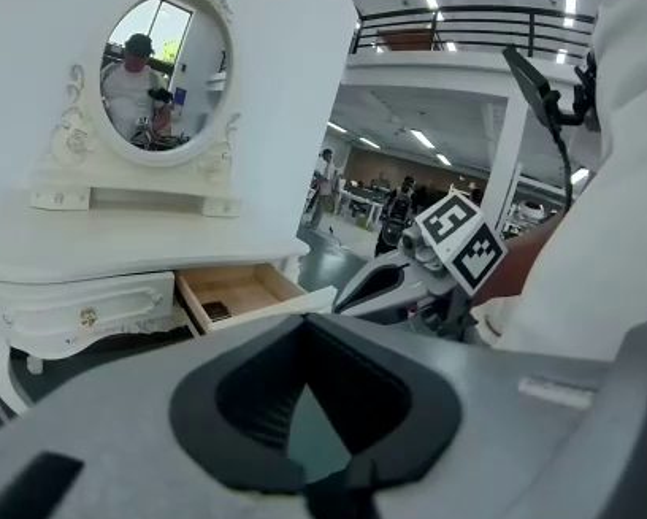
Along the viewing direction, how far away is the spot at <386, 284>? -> Approx. 12.2 in.
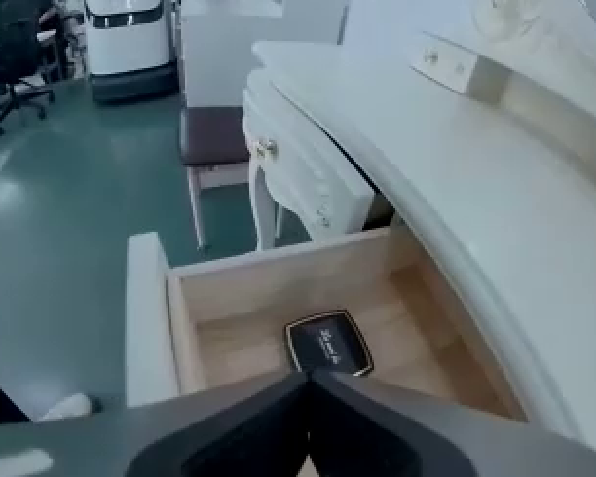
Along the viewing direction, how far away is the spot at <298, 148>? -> Approx. 14.0 in.
